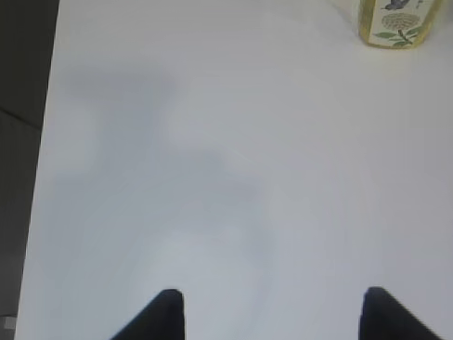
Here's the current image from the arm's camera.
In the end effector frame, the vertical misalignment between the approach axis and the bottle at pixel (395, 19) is 7 cm up.
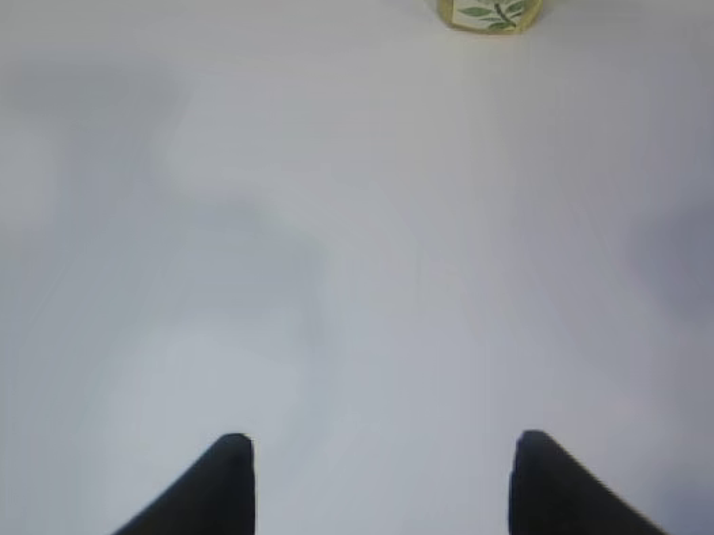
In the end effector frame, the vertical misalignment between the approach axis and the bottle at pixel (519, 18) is 9 cm up.
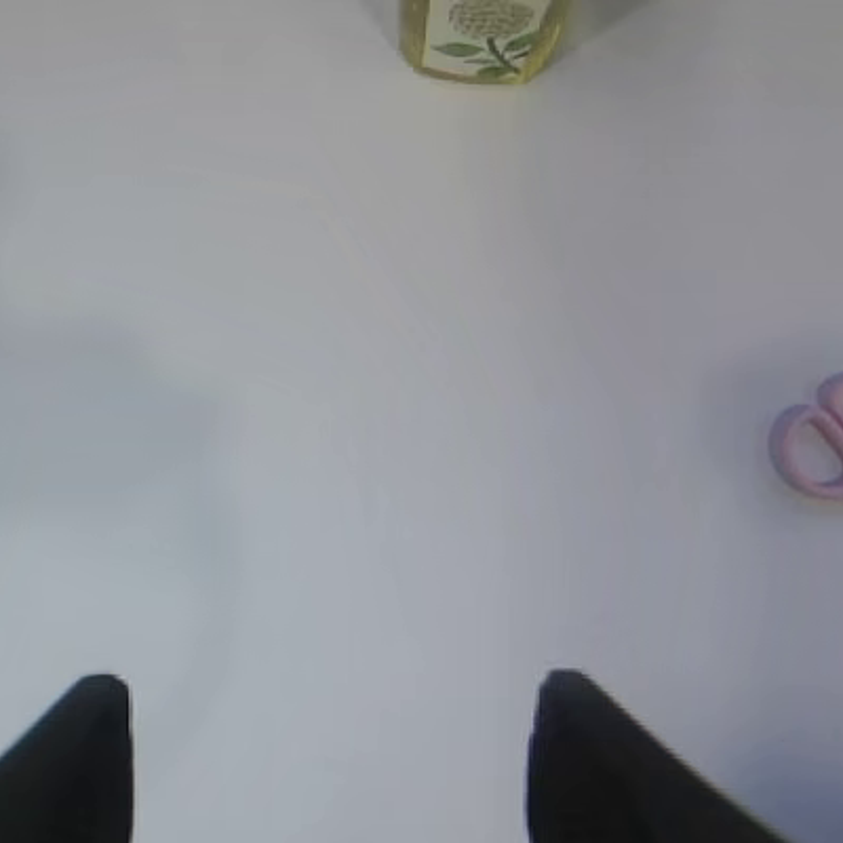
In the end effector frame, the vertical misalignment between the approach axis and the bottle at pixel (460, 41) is 8 cm up.
